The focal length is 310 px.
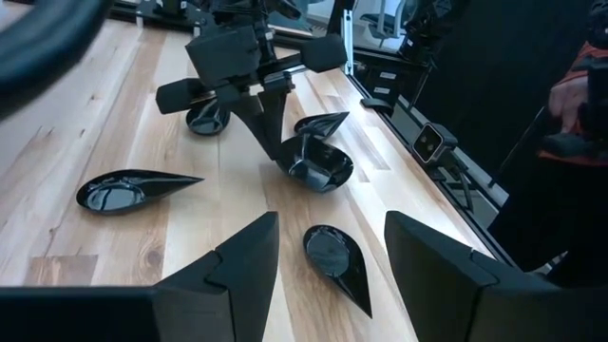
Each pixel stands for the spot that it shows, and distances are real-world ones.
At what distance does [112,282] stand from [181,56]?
44.4 cm

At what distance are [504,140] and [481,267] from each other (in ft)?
8.258

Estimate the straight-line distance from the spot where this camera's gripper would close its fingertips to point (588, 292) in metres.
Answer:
0.076

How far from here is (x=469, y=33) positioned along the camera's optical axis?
95.46 inches

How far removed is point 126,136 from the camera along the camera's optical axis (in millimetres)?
333

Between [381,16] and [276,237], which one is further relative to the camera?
[381,16]

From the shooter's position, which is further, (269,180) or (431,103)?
(431,103)

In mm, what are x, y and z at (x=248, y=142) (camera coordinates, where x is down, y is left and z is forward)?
(-38, 71, 379)

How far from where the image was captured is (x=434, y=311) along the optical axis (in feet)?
0.244

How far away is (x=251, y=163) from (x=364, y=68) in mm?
561

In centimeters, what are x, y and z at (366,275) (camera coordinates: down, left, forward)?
(8.2, -4.9, 24.8)

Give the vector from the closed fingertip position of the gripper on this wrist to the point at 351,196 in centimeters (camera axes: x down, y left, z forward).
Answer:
(0.6, -4.0, 23.4)

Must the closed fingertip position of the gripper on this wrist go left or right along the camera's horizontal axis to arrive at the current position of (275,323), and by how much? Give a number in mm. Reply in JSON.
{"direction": "left", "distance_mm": 31}

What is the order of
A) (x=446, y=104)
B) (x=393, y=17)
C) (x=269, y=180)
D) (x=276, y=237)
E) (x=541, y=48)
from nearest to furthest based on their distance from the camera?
1. (x=276, y=237)
2. (x=269, y=180)
3. (x=541, y=48)
4. (x=446, y=104)
5. (x=393, y=17)

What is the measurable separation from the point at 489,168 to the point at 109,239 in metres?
2.558

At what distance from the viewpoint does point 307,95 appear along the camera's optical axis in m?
0.537

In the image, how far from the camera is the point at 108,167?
0.952ft

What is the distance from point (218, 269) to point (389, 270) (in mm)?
237

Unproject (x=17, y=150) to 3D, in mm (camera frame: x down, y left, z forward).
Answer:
(-21, 265, 279)

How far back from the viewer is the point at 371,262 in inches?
10.86

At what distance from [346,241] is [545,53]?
2.304 meters

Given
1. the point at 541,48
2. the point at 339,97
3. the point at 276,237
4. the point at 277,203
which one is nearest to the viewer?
the point at 276,237

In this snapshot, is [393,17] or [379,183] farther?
[393,17]

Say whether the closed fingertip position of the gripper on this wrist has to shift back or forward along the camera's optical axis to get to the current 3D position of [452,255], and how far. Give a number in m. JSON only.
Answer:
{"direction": "back", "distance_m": 0.037}

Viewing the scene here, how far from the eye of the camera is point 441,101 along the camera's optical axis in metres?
2.750

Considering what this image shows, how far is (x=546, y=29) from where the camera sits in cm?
186.8

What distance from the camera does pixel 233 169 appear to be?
0.332 m
